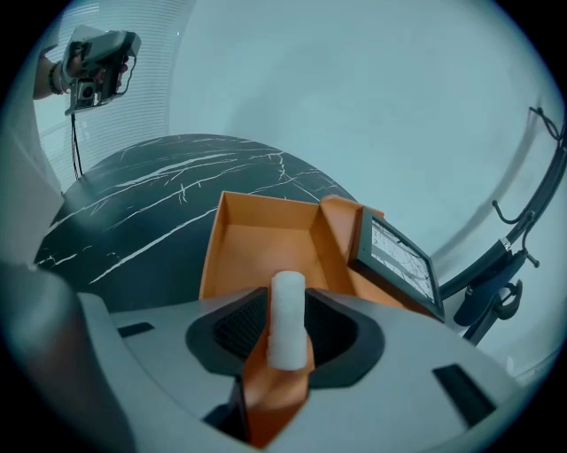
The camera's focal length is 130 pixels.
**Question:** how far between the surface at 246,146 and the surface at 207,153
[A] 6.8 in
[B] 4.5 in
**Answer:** A

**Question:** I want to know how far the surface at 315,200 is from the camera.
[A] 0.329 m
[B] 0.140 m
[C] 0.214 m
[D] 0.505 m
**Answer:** A

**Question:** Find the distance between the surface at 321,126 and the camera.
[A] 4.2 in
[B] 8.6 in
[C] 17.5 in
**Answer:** C

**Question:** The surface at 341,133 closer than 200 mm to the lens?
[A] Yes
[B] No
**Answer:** B

